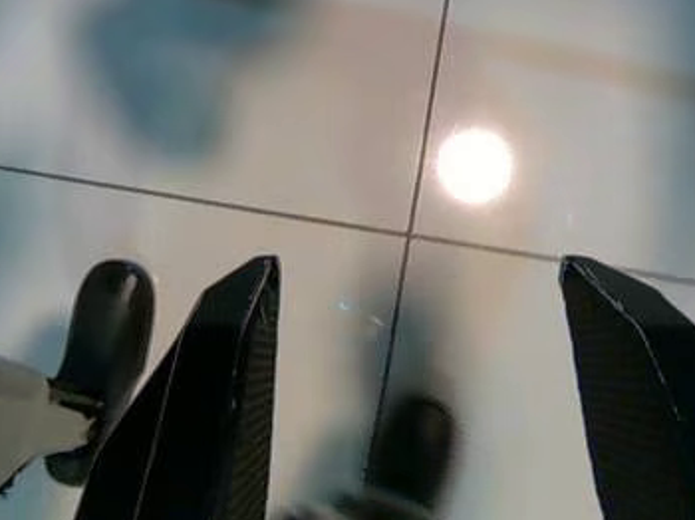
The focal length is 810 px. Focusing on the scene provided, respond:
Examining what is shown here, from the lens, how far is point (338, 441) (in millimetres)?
680

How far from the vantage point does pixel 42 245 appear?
710mm

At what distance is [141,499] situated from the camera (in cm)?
7.3

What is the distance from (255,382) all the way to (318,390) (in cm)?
60.3

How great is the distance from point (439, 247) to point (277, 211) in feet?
0.463

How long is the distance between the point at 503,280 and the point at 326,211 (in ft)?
0.527

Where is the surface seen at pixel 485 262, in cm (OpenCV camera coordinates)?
(11.6, 0.2, 68.6)

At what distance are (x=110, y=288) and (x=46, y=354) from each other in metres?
0.110

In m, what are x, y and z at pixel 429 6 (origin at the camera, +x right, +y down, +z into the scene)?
(0.068, -0.211, 0.657)

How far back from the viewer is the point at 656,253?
26.20 inches

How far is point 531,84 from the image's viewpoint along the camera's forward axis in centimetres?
65.4

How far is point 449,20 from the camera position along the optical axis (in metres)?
0.654

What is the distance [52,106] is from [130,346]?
0.231m

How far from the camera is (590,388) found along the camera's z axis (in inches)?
4.15

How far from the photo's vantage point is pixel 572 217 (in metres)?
0.671

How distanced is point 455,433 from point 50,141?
427 mm

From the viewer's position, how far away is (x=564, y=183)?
2.199 ft

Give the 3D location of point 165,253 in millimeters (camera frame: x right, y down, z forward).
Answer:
(-156, -7, 699)
